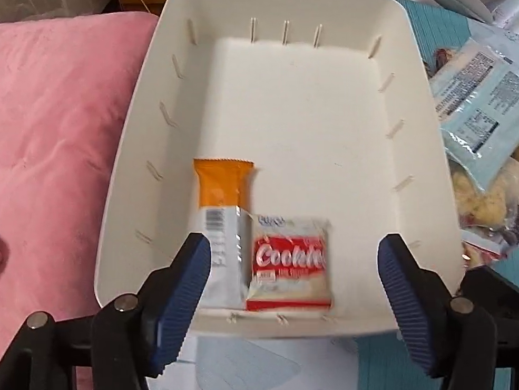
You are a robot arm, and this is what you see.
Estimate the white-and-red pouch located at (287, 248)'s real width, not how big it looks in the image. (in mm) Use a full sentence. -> The breadth of the white-and-red pouch located at (287, 248) is about 62 mm.
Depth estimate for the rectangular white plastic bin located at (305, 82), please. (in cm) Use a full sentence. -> The camera sees the rectangular white plastic bin located at (305, 82) at a depth of 35.5 cm.
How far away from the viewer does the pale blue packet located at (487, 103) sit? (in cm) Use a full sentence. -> The depth of the pale blue packet located at (487, 103) is 28.8 cm.
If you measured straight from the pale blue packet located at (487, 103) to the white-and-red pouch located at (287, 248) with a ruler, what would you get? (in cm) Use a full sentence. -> From the pale blue packet located at (487, 103) to the white-and-red pouch located at (287, 248) it is 24.5 cm.
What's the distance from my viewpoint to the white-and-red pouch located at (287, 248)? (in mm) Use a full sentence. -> From the lens, the white-and-red pouch located at (287, 248) is about 261 mm away.
